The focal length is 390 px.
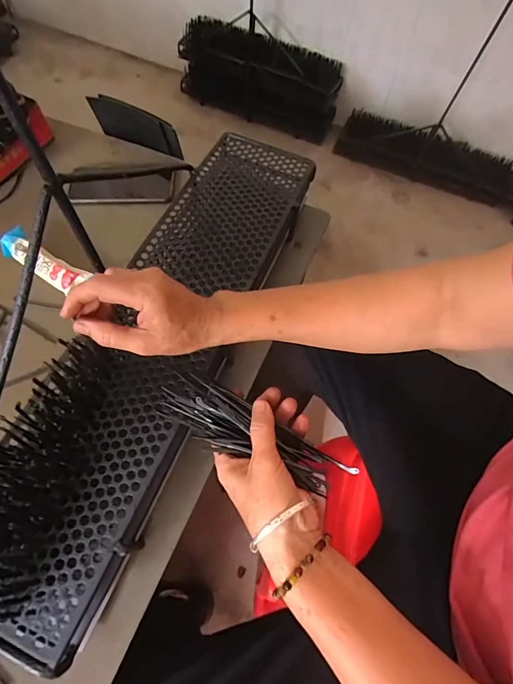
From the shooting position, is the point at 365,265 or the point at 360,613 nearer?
the point at 360,613

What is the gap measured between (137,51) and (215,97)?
2.232ft

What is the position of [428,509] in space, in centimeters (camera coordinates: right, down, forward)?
(18.0, 17.5, 42.4)

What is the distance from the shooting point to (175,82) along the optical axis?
1.632 meters

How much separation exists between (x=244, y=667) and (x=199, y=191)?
532mm

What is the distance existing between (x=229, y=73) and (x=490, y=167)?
99.4 centimetres

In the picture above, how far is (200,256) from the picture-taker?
456 millimetres

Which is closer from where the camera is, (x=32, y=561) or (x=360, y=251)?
(x=32, y=561)

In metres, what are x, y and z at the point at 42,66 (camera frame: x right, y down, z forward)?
(-0.995, -1.285, 1.698)

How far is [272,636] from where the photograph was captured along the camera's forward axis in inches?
16.19

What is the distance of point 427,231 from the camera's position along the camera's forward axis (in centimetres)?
139.2

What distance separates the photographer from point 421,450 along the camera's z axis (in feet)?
1.451

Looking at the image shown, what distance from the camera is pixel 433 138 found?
1.384 m

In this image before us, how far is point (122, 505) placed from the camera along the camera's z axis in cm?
34.3

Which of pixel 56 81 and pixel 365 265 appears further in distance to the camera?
pixel 56 81

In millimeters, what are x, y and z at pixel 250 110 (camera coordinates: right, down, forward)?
(-24, -921, 1489)

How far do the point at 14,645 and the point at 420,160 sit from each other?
1.632m

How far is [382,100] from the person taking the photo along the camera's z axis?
152.4 cm

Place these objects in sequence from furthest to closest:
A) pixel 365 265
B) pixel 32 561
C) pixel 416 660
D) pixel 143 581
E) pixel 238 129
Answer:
1. pixel 238 129
2. pixel 365 265
3. pixel 143 581
4. pixel 32 561
5. pixel 416 660

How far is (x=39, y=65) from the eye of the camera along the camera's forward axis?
170.3 cm

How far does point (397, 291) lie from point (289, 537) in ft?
0.718

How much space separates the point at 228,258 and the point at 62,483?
0.949ft

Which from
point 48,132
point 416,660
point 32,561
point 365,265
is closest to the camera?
point 416,660
